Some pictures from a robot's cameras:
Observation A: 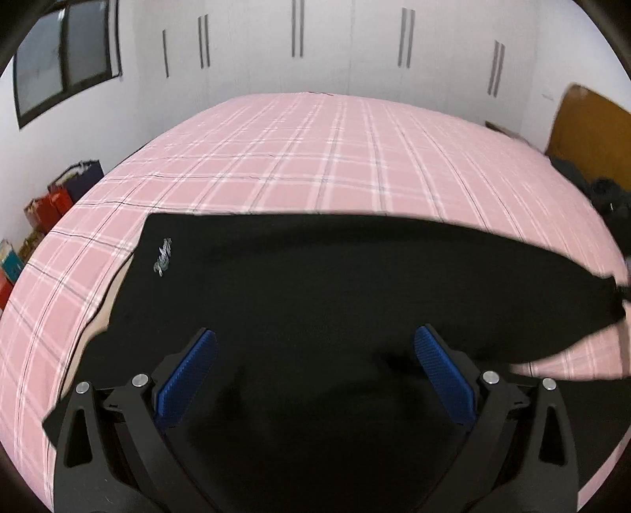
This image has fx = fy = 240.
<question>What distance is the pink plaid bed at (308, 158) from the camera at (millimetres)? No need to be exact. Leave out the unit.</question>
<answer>458</answer>
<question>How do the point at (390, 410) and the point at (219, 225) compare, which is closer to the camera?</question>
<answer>point at (390, 410)</answer>
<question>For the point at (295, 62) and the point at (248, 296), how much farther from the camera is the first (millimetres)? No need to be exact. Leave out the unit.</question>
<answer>1102</answer>
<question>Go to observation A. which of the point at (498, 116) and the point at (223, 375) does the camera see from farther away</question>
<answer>point at (498, 116)</answer>
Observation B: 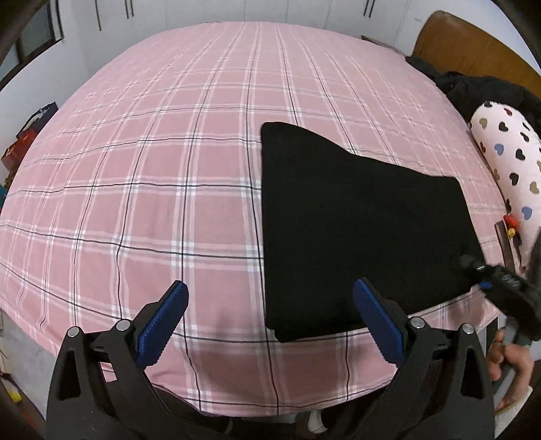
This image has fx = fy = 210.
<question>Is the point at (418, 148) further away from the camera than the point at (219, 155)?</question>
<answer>Yes</answer>
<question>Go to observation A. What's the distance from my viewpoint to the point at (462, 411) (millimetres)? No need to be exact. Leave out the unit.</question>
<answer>62</answer>
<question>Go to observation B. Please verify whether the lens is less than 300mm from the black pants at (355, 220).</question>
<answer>Yes</answer>
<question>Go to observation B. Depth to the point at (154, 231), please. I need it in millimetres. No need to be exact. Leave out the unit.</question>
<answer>194</answer>
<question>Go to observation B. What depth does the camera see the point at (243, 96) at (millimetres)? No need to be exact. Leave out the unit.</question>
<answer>318</answer>
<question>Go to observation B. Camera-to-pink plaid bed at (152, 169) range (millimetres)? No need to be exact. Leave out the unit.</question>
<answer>229</answer>
